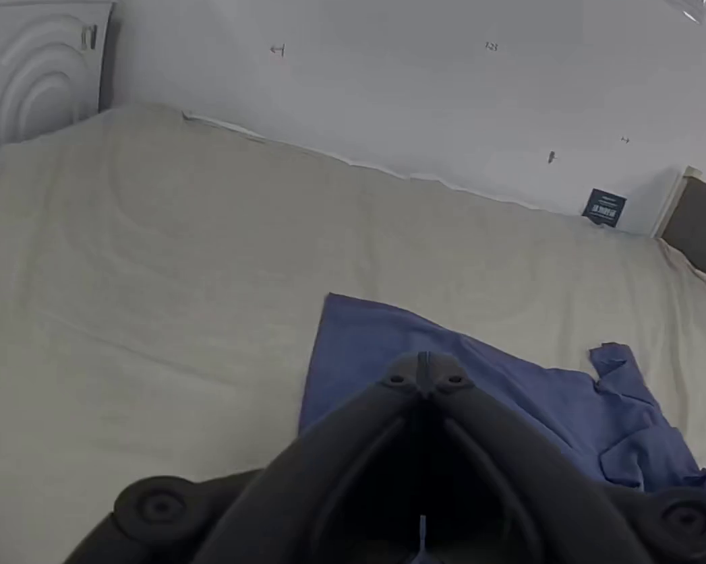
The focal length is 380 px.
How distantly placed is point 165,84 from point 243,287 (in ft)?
3.298

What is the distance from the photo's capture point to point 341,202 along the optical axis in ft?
2.708

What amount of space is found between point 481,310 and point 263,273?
348 millimetres

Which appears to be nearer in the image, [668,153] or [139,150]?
[139,150]

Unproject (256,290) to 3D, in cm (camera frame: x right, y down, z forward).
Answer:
(-13.4, 1.4, 53.0)

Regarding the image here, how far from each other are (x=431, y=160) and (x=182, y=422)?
42.31 inches

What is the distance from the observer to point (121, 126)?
83.6 cm

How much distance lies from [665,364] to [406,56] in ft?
3.483

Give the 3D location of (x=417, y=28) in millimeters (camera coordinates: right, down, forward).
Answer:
(169, -748, 949)

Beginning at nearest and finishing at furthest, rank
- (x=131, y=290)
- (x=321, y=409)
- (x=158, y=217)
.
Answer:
(x=321, y=409), (x=131, y=290), (x=158, y=217)

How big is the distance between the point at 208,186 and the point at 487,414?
747 mm

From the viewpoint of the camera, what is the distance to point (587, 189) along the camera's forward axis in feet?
3.890

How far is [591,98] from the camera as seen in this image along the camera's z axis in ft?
3.282

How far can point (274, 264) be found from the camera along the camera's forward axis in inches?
23.15

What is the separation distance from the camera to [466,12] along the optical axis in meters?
0.901

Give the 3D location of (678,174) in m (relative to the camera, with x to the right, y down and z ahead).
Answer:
(1.301, -0.374, 1.109)

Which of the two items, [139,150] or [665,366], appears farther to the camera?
[139,150]

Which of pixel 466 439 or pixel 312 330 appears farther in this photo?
pixel 312 330

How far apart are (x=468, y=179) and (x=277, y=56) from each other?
2.463 feet

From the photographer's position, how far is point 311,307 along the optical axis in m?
0.532

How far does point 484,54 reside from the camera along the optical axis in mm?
969

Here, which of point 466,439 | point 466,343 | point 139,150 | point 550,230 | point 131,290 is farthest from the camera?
point 550,230

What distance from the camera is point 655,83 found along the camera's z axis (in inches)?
36.47
